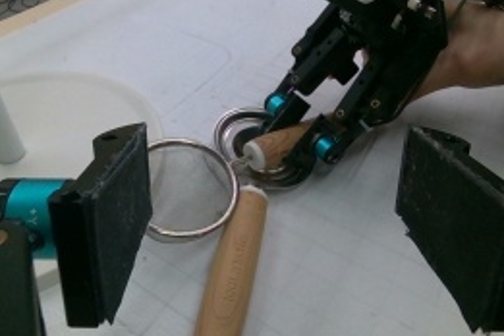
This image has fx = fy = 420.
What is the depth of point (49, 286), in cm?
22.2
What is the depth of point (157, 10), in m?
0.48
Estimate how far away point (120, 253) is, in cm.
8.0
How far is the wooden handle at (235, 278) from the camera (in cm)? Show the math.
True span ≈ 2.1 cm
Endpoints: (212, 273), (251, 282)
Apparent span = √((251 − 212)² + (282 − 273)²) = 40 px
Depth = focal length × true span / apparent span = 420 × 2.1 / 40 = 22.1 cm
